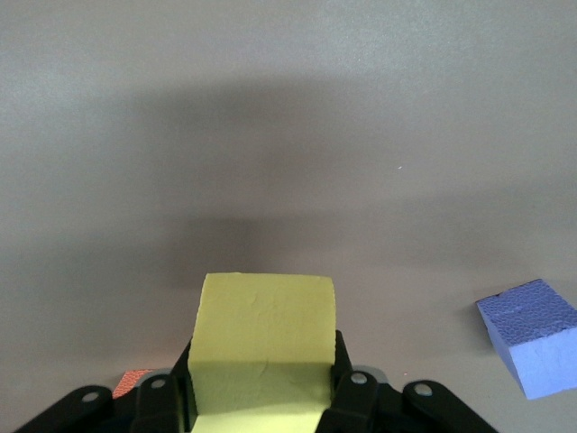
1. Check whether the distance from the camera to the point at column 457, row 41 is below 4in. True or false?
false
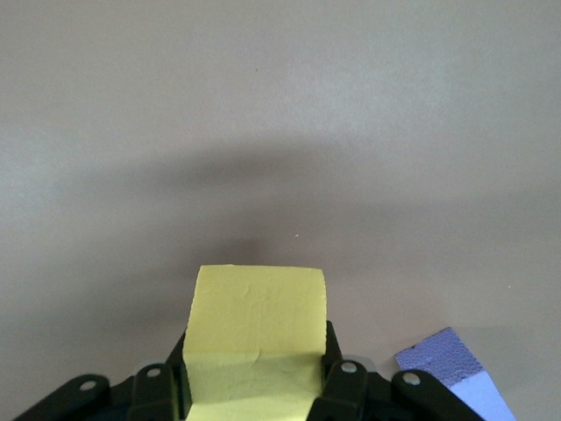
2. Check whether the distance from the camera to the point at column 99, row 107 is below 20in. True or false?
true
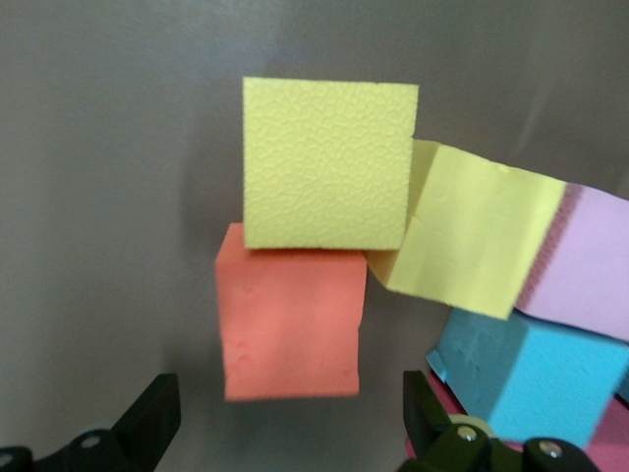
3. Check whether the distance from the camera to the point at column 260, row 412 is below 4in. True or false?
false
